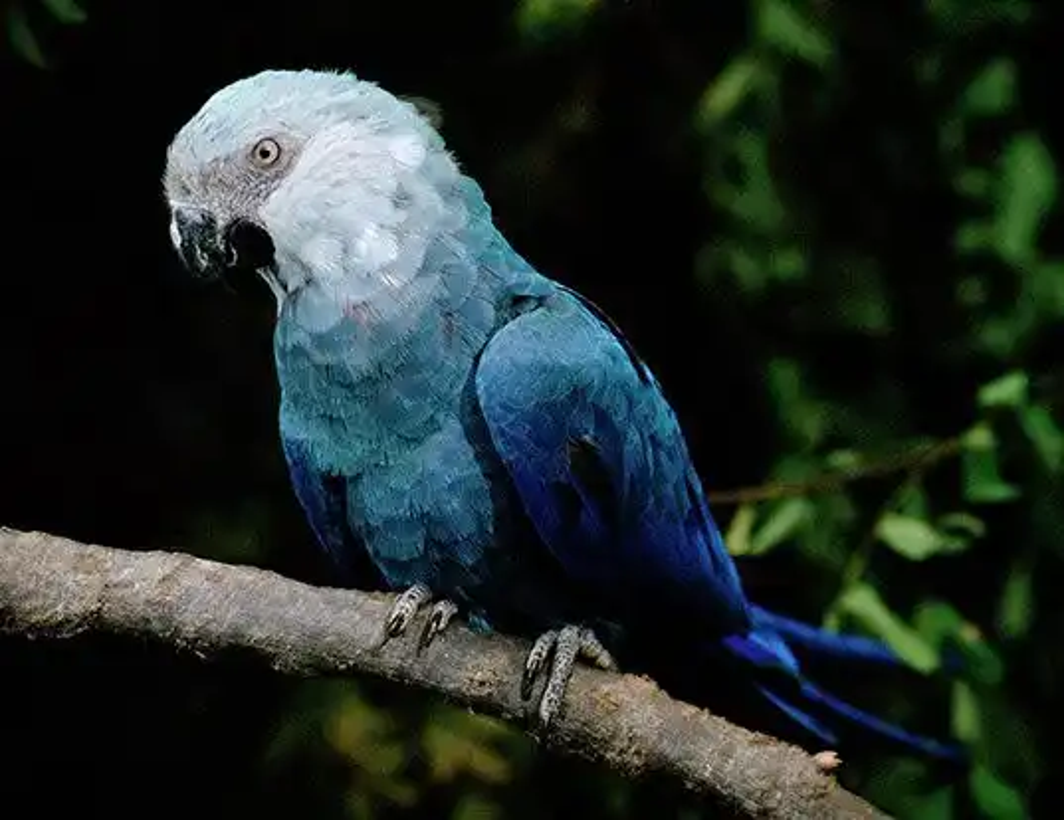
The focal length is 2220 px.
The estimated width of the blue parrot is 0.104 m.
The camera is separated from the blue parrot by 0.630 m.
